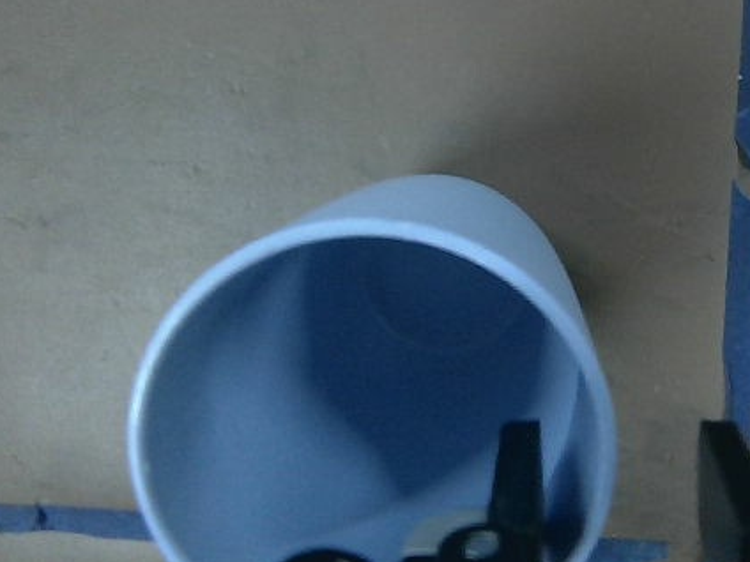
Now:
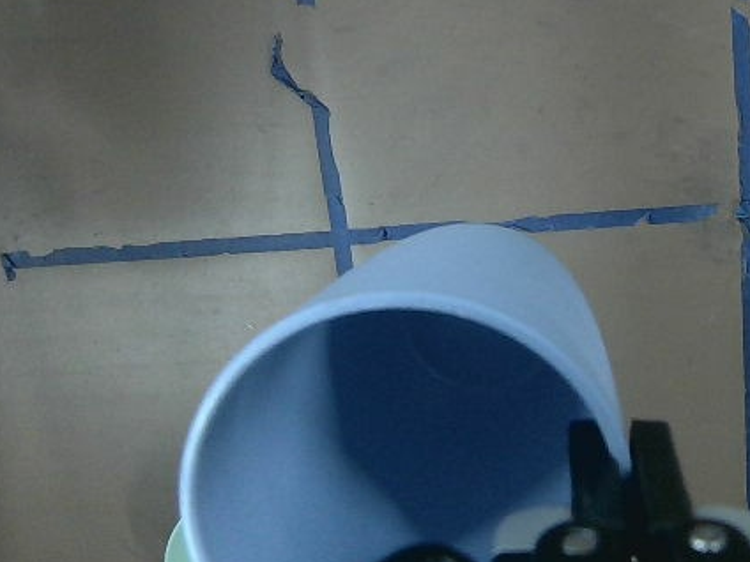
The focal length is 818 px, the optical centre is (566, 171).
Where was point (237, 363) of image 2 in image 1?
moved
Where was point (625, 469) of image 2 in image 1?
on the gripper
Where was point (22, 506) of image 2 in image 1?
out of view
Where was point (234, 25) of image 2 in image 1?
out of view
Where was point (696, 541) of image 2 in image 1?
on the gripper
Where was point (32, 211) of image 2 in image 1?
out of view
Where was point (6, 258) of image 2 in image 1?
out of view
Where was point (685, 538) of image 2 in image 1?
on the gripper
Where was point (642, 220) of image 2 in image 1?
hidden
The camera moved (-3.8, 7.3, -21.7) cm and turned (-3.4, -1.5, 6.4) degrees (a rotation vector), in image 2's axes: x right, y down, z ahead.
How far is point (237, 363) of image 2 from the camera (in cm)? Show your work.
Match in image 1: it moved, so can't triangulate
Estimated depth ≈ 14.9 cm
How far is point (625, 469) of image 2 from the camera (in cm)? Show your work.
Match in image 1: it moves with the camera, so can't triangulate
Estimated depth ≈ 13.9 cm
